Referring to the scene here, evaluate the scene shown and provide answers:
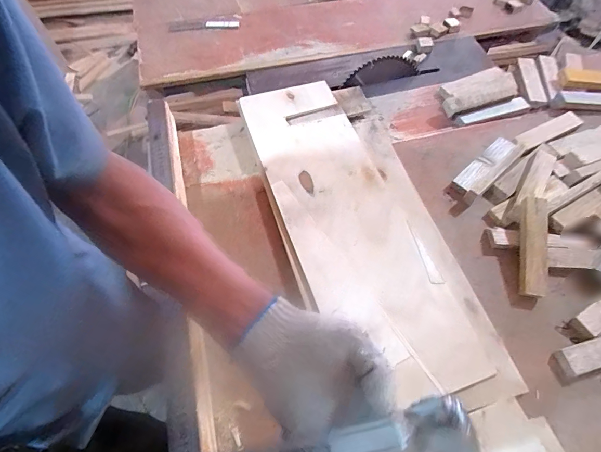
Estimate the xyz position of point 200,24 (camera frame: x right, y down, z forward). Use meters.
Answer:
(-0.269, -0.544, 0.913)

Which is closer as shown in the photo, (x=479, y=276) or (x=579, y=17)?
(x=479, y=276)

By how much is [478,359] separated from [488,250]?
18.3 cm

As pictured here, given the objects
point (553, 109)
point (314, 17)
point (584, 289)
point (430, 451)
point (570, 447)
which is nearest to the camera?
point (430, 451)

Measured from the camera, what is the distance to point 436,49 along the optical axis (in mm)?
832

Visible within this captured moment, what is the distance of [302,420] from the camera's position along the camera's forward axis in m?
0.263

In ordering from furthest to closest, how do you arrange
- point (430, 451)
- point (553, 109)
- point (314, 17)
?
point (314, 17) > point (553, 109) > point (430, 451)

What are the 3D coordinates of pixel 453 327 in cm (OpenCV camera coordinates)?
(21.8, 14.4, 48.2)

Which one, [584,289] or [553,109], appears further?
[553,109]

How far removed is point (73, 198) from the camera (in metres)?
0.309

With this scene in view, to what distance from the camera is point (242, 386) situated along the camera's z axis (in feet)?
1.492

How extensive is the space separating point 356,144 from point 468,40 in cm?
47.7

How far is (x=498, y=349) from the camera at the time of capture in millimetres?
471

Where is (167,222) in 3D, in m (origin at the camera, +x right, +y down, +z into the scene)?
(-0.127, -0.004, 0.322)

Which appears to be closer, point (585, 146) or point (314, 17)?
point (585, 146)

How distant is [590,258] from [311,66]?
2.237 feet

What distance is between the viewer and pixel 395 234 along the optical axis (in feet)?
1.805

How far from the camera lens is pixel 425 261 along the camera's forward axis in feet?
1.733

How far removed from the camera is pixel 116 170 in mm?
325

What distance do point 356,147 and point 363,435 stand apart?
20.34 inches

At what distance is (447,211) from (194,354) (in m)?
0.475

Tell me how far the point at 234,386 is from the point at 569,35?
2457mm

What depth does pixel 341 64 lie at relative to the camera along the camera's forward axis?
2.672 feet
